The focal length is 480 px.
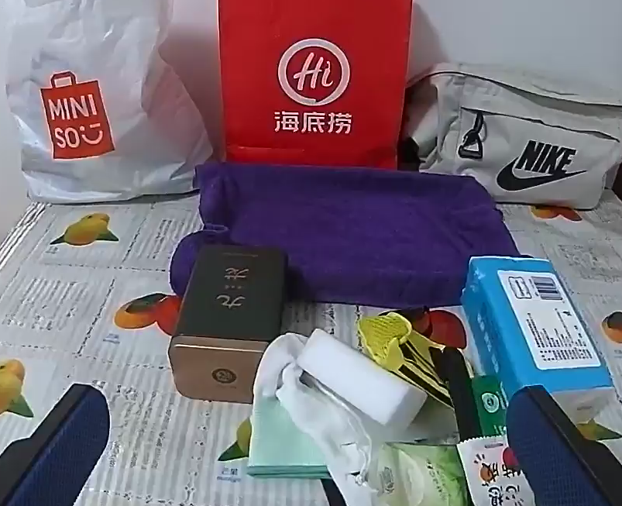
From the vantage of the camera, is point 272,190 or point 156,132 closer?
point 156,132

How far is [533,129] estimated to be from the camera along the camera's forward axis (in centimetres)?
57.6

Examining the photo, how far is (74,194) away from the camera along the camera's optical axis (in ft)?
1.842

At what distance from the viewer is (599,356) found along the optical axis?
33.2 centimetres

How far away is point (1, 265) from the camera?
0.468 m

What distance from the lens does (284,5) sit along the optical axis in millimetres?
497

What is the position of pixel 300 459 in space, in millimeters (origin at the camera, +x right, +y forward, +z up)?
(-7, 303, -140)

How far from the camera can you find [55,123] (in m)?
0.486

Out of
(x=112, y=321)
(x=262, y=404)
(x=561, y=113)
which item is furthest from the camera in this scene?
(x=561, y=113)

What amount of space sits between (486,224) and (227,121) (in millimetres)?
346

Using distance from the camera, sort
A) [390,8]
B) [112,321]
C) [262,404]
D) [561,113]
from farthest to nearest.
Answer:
[561,113] > [390,8] > [112,321] > [262,404]

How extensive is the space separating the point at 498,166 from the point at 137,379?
1.662 feet

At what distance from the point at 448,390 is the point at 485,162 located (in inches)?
14.75

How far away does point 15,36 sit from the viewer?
1.404ft

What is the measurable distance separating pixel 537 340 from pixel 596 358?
0.057 meters

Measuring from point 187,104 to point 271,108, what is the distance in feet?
0.347

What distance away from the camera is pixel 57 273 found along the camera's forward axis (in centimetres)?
46.2

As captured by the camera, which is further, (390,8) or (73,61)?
(390,8)

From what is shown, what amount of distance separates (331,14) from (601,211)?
500mm

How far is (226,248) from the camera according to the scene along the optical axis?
41.4 centimetres

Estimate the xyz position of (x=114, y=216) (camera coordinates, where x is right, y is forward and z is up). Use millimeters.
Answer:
(-243, 553, 45)

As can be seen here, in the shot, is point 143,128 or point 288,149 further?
point 288,149

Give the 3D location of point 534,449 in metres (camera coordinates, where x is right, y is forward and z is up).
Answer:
(0.050, 0.092, -0.044)
